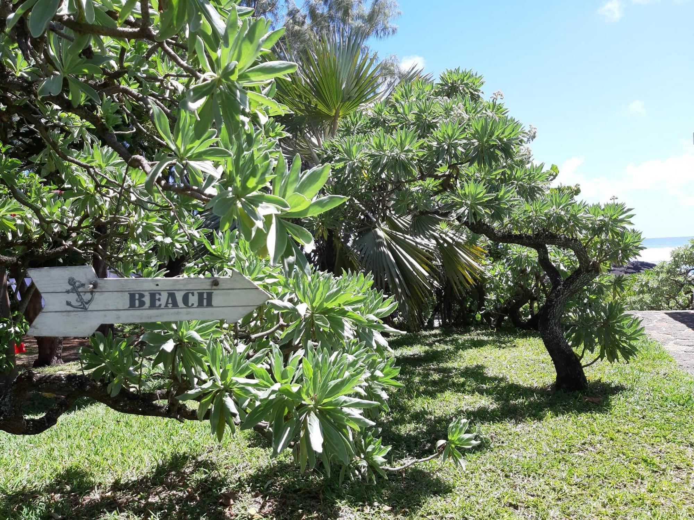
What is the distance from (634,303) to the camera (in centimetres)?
1305

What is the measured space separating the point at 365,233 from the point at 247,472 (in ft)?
11.7

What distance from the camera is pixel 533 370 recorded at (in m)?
6.01

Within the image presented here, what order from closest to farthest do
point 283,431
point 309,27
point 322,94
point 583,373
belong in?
point 283,431 < point 583,373 < point 322,94 < point 309,27

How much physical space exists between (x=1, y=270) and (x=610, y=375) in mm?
5796

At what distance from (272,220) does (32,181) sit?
2033mm

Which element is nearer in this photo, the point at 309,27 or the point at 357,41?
the point at 357,41

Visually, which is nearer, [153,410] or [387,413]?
[153,410]

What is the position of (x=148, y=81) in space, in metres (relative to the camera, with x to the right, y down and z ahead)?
(-0.70, -0.63, 1.68)

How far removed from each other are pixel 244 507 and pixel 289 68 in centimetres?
263

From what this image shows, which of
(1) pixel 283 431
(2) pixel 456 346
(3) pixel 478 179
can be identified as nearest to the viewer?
(1) pixel 283 431

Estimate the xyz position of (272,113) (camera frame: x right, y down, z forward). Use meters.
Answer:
(-0.23, -0.45, 1.47)

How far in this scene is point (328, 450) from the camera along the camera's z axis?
4.25 feet

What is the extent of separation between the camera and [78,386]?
2.12 meters

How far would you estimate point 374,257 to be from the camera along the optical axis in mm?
5746

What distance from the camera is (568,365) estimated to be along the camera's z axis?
4910mm

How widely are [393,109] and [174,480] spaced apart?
13.1 feet

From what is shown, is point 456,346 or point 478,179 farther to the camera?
point 456,346

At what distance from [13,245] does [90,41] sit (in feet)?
4.79

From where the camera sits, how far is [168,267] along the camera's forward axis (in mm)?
7574

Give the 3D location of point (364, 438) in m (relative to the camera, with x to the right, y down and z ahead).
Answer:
(0.09, 0.96, 2.57)

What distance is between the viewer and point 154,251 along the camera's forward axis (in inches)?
133

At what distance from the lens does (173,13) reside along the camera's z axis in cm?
97
